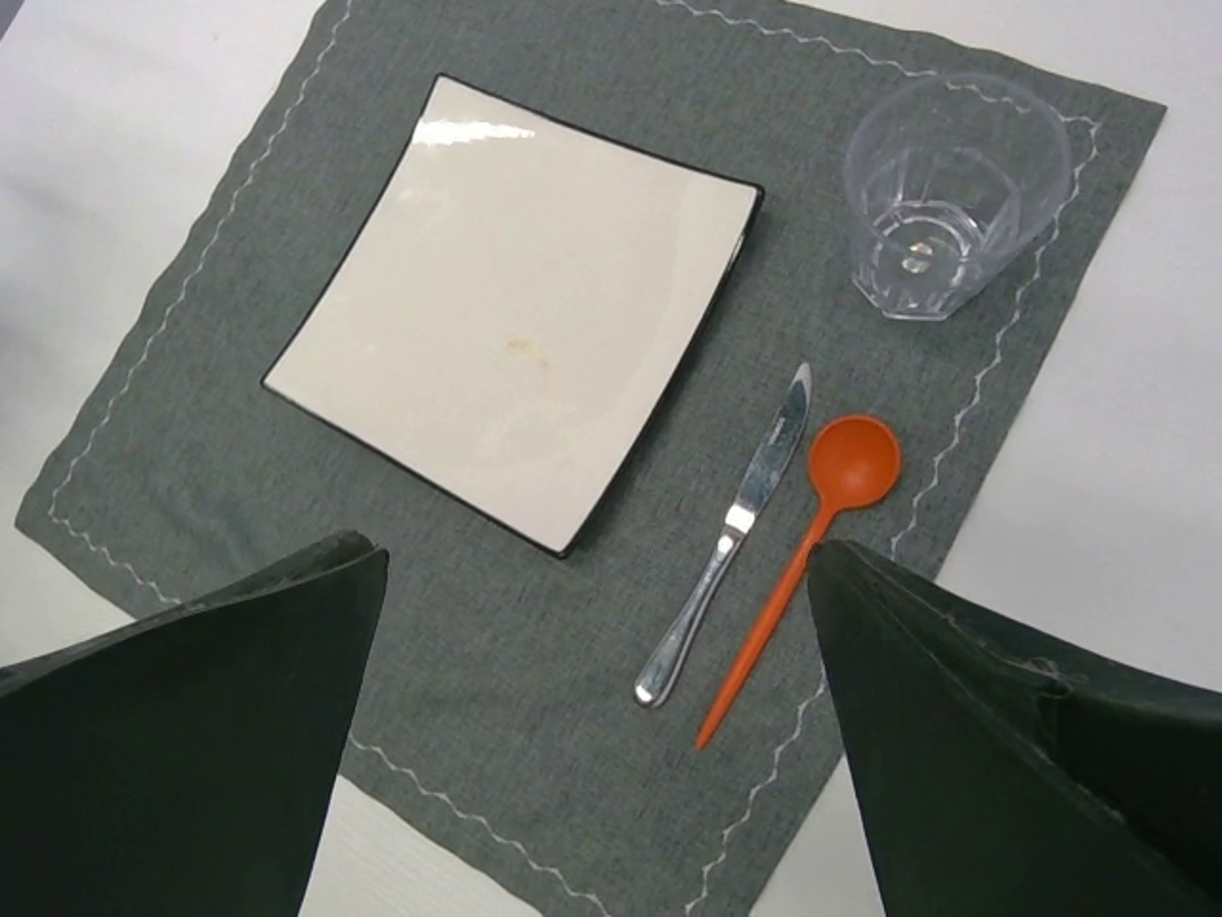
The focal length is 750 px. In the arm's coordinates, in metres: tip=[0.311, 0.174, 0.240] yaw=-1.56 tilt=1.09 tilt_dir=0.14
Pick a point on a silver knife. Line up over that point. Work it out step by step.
Silver knife: pixel (730, 535)
Where the gripper would land: (708, 583)
Error right in the picture ≈ 0.011 m
Error up in the picture ≈ 0.023 m
Picture right, in the arm's axes = (cos(yaw), sin(yaw)) = (cos(-1.56), sin(-1.56)) = (0.011, -1.000)
Picture up, in the arm's axes = (-sin(yaw), cos(yaw)) = (1.000, 0.011)
Move = error right * picture right + error up * picture up = 0.011 * (0.011, -1.000) + 0.023 * (1.000, 0.011) = (0.023, -0.011) m
Goal = tip + move = (0.311, 0.174) + (0.023, -0.011) = (0.334, 0.163) m
Length of the move = sqrt(0.023^2 + (-0.011)^2) = 0.025 m
Lined up already (within 0.02 m)? 0.025 >= 0.02, so no
